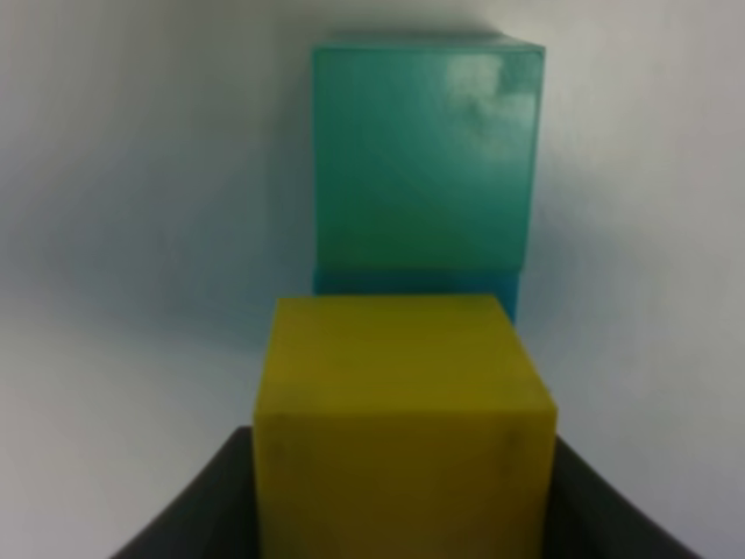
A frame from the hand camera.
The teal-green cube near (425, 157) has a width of 0.043m.
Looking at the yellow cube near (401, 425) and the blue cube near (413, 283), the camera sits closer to the yellow cube.
